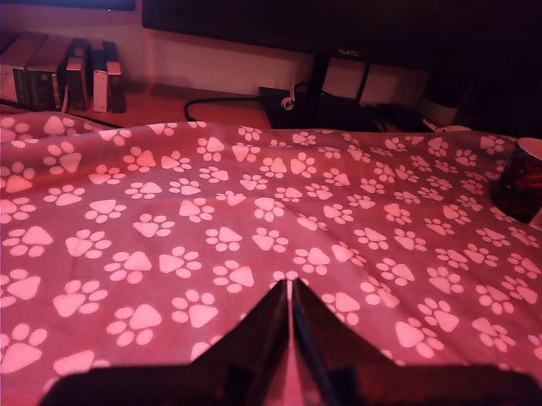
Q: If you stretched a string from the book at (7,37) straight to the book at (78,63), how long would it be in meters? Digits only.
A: 0.140
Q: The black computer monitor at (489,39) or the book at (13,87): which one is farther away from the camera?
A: black computer monitor
